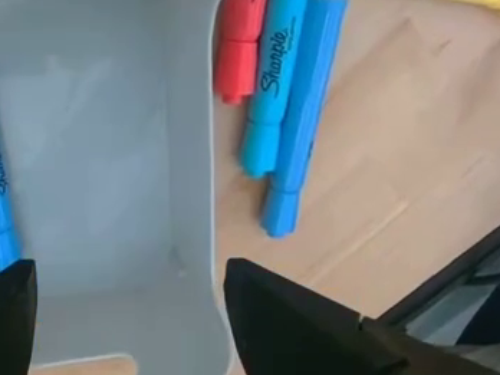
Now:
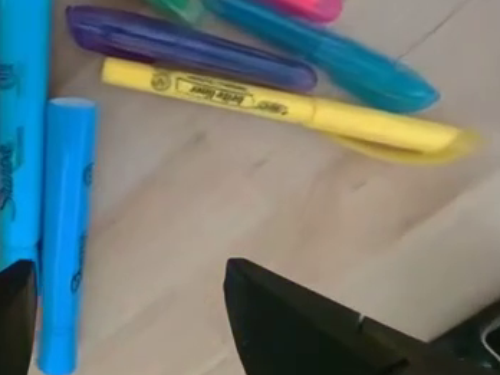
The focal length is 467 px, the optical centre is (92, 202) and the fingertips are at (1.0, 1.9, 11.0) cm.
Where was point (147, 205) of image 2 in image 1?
[358, 85]
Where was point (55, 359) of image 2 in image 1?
[283, 220]
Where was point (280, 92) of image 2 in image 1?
out of view
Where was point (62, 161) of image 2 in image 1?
[317, 45]
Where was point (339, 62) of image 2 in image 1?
out of view
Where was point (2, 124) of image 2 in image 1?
[279, 15]
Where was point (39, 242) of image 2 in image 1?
[283, 119]
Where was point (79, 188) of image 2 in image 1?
[327, 66]
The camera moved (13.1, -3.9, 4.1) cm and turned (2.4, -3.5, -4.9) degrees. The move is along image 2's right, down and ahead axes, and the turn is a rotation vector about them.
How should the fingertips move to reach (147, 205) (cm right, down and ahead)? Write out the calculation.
Match in image 1: (358, 85)
Lens distortion: small
Without the rotation = (358, 85) rotated by (-2.4, 3.5, 4.9) degrees = (403, 126)
Parallax in x = 403 − 147 = 256 px
Pixels from centre = 403 − 92 = 311 px
Depth = (focal length × move right − pixels from centre × move ahead) / parallax = (467 × 13.1 − 311 × 4.1) / 256 = (6117.7 − 1275.1) / 256 = 4842.6 / 256 = 18.9 cm
Right of the camera = (x − centre x) × depth / focal length = (147 − 92) × 18.9 / 467 = 2.2 cm
Down from the camera = (y − centre y) × depth / focal length = (205 − 202) × 18.9 / 467 = 0.1 cm
From the fingertips = (right, down, depth) − fingertips = (2.2, 0.1, 18.9) − (1.0, 1.9, 11.0) = (1.2, -1.8, 7.9) cm
Between the fingers? no
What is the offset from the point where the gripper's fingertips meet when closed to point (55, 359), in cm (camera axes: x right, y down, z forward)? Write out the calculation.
Match in image 1: (283, 220)
Lens distortion: small
Without the rotation = (283, 220) rotated by (-2.4, 3.5, 4.9) degrees = (315, 258)
Parallax in x = 315 − 55 = 260 px
Pixels from centre = 315 − 92 = 223 px
Depth = (focal length × move right − pixels from centre × move ahead) / parallax = (467 × 13.1 − 223 × 4.1) / 260 = (6117.7 − 914.3) / 260 = 5203.4 / 260 = 20.0 cm
Right of the camera = (x − centre x) × depth / focal length = (55 − 92) × 20.0 / 467 = -1.6 cm
Down from the camera = (y − centre y) × depth / focal length = (359 − 202) × 20.0 / 467 = 6.7 cm
From the fingertips = (right, down, depth) − fingertips = (-1.6, 6.7, 20.0) − (1.0, 1.9, 11.0) = (-2.6, 4.8, 9.0) cm
Between the fingers? no
